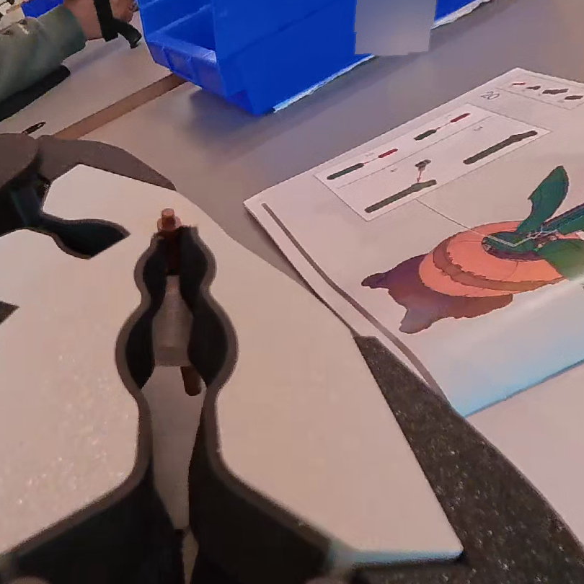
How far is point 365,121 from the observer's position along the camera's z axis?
381 millimetres

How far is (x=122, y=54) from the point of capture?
2.708 feet

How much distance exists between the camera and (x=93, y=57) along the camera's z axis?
897mm

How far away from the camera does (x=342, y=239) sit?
28.2cm

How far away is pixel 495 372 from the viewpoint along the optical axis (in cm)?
19.4

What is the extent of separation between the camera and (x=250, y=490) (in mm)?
70

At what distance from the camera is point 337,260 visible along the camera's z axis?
27.1 cm

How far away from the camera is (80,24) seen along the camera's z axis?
2.606ft

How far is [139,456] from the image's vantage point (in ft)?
0.235
